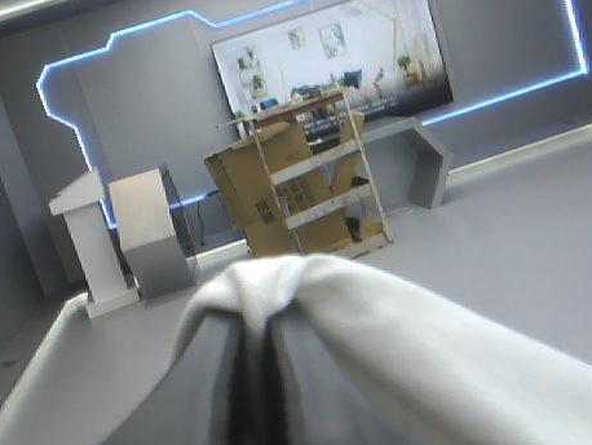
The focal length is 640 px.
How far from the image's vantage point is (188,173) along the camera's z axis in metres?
6.104

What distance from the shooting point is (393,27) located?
617.2cm

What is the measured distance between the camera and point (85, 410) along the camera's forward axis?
12.155 feet

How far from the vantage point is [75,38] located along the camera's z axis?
19.484 ft

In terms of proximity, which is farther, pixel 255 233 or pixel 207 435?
pixel 255 233

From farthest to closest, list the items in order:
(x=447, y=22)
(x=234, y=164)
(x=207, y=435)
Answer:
(x=447, y=22) → (x=234, y=164) → (x=207, y=435)

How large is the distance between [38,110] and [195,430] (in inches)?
255.82

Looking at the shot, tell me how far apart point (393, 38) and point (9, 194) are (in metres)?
4.007

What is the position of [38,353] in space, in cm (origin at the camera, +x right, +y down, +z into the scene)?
(-194.0, 98.7, 480.5)

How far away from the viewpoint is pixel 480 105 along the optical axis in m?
6.251

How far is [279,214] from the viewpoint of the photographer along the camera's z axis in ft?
15.950

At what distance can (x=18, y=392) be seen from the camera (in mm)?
4234

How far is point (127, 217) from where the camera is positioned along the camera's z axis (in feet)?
17.534

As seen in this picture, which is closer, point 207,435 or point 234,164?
point 207,435

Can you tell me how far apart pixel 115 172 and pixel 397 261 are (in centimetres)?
295.4

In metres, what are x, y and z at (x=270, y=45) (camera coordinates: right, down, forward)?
(-0.241, -1.708, 6.070)

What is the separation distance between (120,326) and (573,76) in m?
4.784

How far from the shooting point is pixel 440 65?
6.229 metres

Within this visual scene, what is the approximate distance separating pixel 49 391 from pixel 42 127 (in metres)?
2.859

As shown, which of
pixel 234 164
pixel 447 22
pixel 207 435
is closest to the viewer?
pixel 207 435

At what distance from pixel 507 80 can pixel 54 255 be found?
468.9 centimetres

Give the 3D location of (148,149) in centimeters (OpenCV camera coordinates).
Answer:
(-142.1, -70.1, 602.8)

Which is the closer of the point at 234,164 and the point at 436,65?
the point at 234,164
